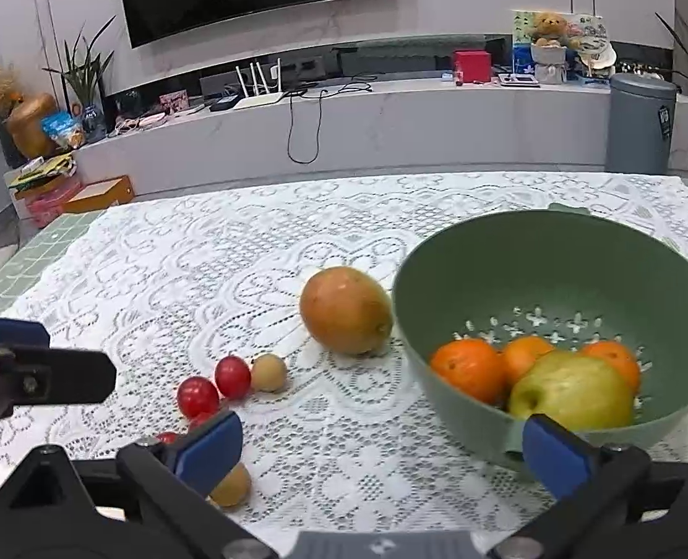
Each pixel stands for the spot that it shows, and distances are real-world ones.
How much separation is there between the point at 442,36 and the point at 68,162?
5.986 feet

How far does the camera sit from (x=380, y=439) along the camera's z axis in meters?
0.271

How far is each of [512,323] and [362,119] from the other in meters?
1.516

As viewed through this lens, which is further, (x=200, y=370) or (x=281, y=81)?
(x=281, y=81)

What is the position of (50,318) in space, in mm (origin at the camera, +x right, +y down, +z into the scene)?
(-338, 39, 453)

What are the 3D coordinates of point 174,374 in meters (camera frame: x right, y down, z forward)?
(-0.137, 0.074, 0.350)

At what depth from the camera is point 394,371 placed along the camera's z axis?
319 mm

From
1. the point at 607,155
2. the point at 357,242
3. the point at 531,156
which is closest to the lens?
the point at 357,242

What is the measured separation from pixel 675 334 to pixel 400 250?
0.272 meters

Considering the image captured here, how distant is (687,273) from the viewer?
0.766 ft

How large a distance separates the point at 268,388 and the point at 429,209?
0.299m

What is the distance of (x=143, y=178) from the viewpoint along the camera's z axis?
2004 millimetres

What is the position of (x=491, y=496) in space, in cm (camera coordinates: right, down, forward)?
(7.9, 11.8, 22.5)

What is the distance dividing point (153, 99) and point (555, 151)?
6.228 ft

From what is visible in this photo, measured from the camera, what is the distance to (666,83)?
1237 millimetres

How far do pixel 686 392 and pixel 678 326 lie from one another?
5.9 centimetres

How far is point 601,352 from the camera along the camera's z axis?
0.247 metres

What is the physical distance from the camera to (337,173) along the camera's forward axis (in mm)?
1824

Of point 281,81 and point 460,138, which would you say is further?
point 281,81

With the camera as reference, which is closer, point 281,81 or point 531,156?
point 531,156

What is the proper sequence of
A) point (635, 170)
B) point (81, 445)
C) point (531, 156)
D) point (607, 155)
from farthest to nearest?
1. point (531, 156)
2. point (607, 155)
3. point (635, 170)
4. point (81, 445)

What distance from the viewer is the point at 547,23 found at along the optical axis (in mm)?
1523

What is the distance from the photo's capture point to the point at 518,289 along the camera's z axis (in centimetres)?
33.3
